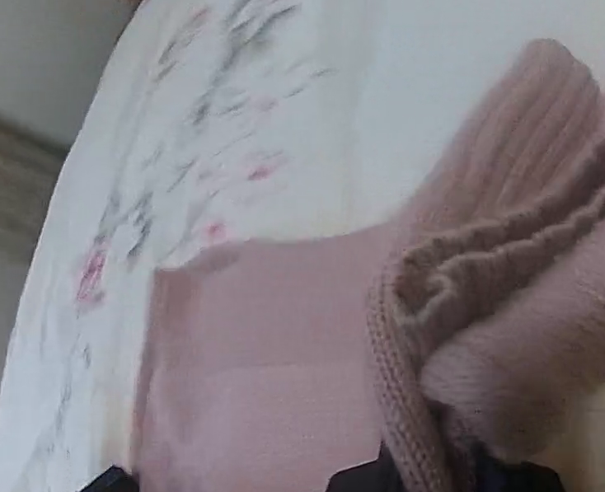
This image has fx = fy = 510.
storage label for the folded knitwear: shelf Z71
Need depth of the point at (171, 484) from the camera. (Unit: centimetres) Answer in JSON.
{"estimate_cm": 33.8}
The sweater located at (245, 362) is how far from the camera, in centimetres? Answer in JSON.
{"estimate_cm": 32.0}
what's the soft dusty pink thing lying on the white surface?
it looks like a knitted garment, probably a sweater.
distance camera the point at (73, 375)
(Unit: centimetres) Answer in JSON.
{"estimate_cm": 60.7}
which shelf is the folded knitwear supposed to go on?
it should go on shelf Z71.
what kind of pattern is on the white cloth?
it has a blurry print of grey and pink marks that looks floral.
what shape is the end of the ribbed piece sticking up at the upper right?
it's rounded at the tip.
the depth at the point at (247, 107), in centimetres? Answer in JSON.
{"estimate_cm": 50.8}
